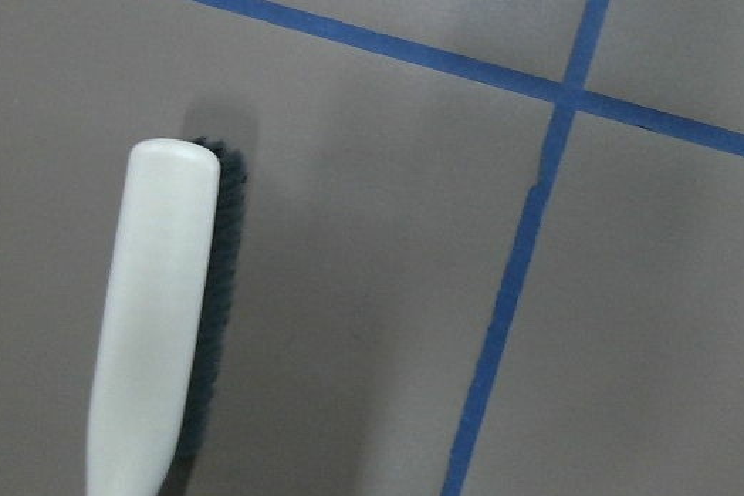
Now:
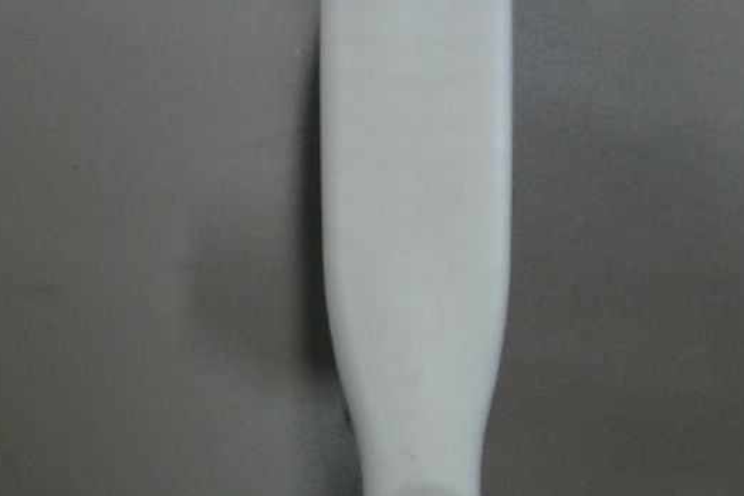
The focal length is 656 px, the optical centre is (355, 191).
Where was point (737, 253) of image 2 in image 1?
[258, 258]
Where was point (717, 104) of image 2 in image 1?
[259, 163]
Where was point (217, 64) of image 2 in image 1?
out of view
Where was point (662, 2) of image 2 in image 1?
[234, 95]
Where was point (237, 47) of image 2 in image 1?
out of view
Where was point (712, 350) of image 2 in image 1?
[234, 316]
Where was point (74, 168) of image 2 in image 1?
out of view
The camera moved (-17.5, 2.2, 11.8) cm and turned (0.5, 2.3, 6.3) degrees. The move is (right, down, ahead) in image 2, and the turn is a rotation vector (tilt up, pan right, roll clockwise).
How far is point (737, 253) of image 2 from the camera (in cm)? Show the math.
Same point in image 1: (258, 258)
Lens distortion: small
With the camera's turn undone = (258, 258) rotated by (-0.5, -2.3, -6.3) degrees = (239, 276)
Disparity in x = 239 - 737 = -498 px
Pixels from centre = 239 - 355 = -116 px
Depth = (focal length * move right - pixels from centre * move ahead) / disparity = (656 * (-17.5) - (-116) * 11.8) / (-498) = (-11480 - (-1368.8)) / (-498) = -10111.2 / (-498) = 20.3 cm
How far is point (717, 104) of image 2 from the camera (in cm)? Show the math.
Same point in image 1: (259, 163)
Lens distortion: small
With the camera's turn undone = (259, 163) rotated by (-0.5, -2.3, -6.3) degrees = (230, 181)
Disparity in x = 230 - 717 = -487 px
Pixels from centre = 230 - 355 = -125 px
Depth = (focal length * move right - pixels from centre * move ahead) / disparity = (656 * (-17.5) - (-125) * 11.8) / (-487) = (-11480 - (-1475)) / (-487) = -10005 / (-487) = 20.5 cm
